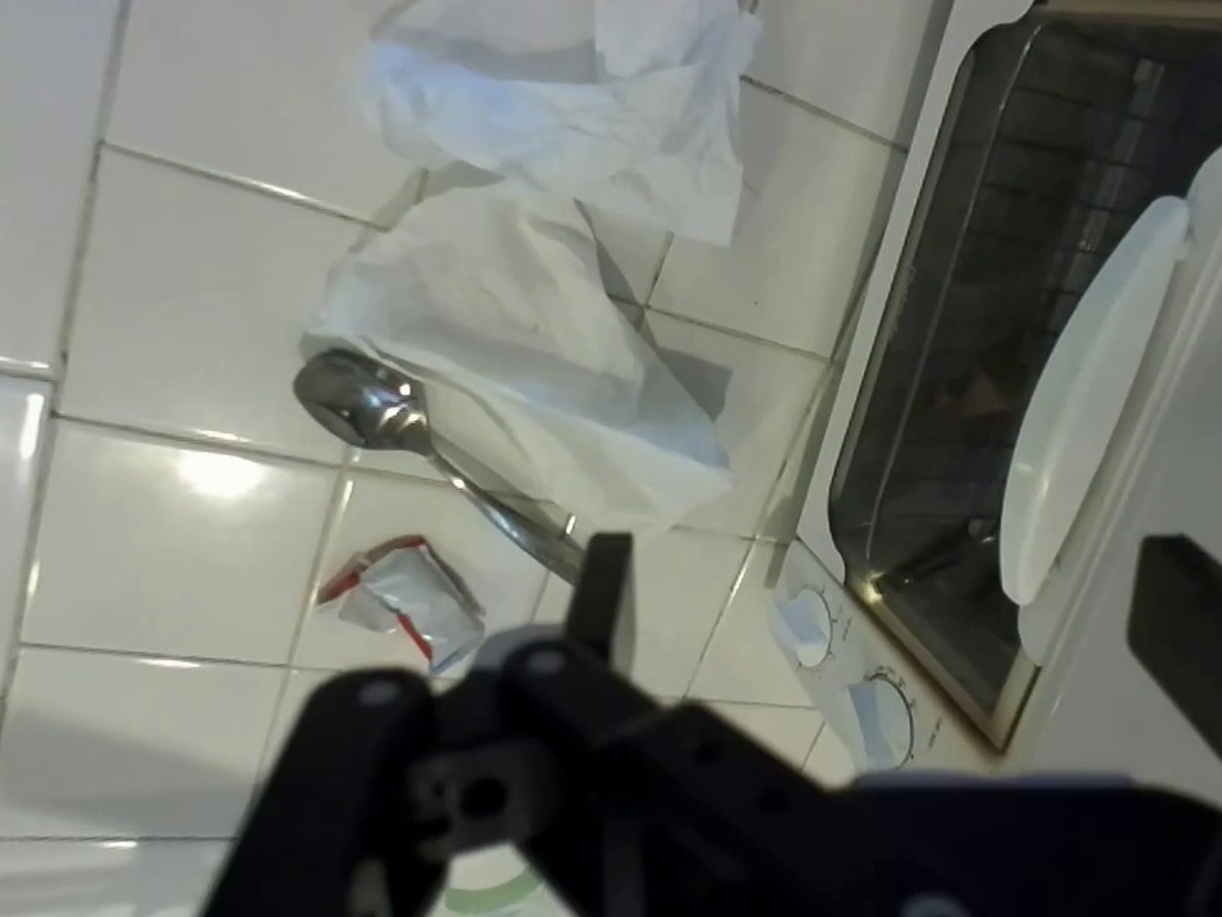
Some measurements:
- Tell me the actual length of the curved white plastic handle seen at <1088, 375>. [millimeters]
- Estimated 140 millimeters.
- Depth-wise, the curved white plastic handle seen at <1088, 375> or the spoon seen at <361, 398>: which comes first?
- The curved white plastic handle is in front.
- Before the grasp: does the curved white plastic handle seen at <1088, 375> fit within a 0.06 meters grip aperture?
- Yep
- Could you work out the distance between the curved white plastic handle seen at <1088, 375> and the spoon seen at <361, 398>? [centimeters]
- It's about 28.4 centimeters.
